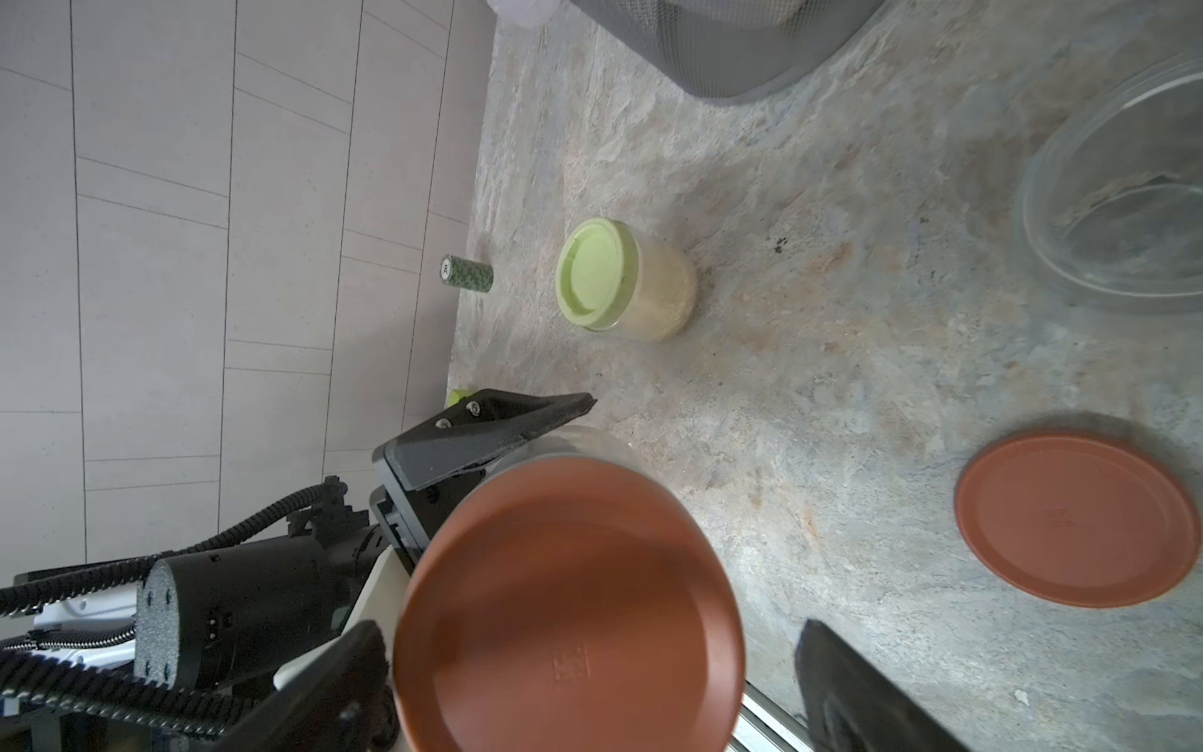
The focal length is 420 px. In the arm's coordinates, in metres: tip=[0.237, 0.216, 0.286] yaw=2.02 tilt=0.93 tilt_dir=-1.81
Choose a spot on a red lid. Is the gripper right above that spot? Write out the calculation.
Red lid: pixel (524, 675)
Where the gripper would land: (604, 630)
Error right in the picture: about -0.011 m
Error up in the picture: about -0.008 m
Picture right, in the arm's axes = (cos(yaw), sin(yaw)) = (cos(2.02), sin(2.02)) = (-0.434, 0.901)
Picture up, in the arm's axes = (-sin(yaw), cos(yaw)) = (-0.901, -0.434)
Move = error right * picture right + error up * picture up = -0.011 * (-0.434, 0.901) + (-0.008) * (-0.901, -0.434) = (0.012, -0.006) m
New position = tip + move = (0.237, 0.216) + (0.012, -0.006) = (0.249, 0.210) m
Length of the move = sqrt(0.012^2 + (-0.006)^2) = 0.013 m
Lined up (within 0.02 m)? 0.013 < 0.02, so yes
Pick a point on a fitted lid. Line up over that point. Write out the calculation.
Fitted lid: pixel (599, 257)
Where the gripper would land: (604, 630)
Error right in the picture: about -0.159 m
Error up in the picture: about 0.173 m
Picture right, in the arm's axes = (cos(yaw), sin(yaw)) = (cos(2.02), sin(2.02)) = (-0.434, 0.901)
Picture up, in the arm's axes = (-sin(yaw), cos(yaw)) = (-0.901, -0.434)
Move = error right * picture right + error up * picture up = -0.159 * (-0.434, 0.901) + 0.173 * (-0.901, -0.434) = (-0.087, -0.218) m
New position = tip + move = (0.237, 0.216) + (-0.087, -0.218) = (0.150, -0.002) m
Length of the move = sqrt((-0.087)^2 + (-0.218)^2) = 0.235 m
Lined up before the move (within 0.02 m)? 0.235 >= 0.02, so no
